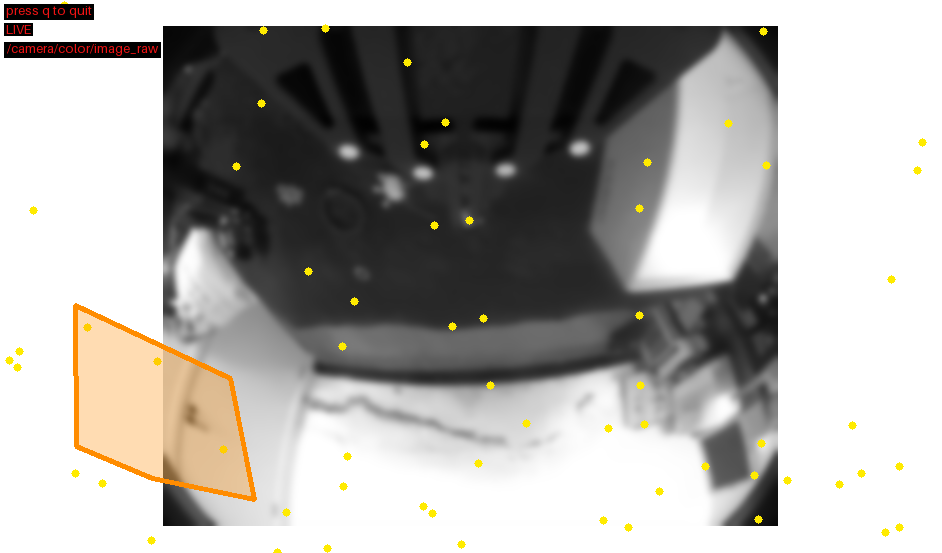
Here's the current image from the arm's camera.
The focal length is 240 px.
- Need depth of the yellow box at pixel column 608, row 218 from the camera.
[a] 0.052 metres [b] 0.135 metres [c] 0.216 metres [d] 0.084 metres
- c
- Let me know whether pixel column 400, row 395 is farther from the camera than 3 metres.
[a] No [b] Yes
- a
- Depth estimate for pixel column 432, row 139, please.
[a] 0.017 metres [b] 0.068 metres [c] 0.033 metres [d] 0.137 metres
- b
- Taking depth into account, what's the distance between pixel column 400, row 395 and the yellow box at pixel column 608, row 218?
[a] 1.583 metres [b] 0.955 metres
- a
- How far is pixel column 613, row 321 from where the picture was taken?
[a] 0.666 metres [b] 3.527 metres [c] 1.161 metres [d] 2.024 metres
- c
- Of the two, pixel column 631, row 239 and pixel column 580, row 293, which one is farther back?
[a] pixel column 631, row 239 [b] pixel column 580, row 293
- b
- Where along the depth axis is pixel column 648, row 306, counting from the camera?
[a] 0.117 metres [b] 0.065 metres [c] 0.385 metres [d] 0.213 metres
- c
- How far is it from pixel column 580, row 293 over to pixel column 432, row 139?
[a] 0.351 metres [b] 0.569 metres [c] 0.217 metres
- a
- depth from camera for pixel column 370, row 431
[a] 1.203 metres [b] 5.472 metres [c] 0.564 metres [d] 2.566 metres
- a
